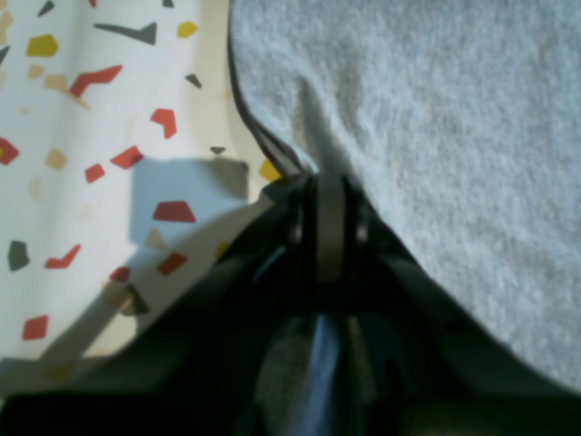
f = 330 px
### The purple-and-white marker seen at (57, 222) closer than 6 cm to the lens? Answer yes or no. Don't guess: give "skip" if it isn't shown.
skip

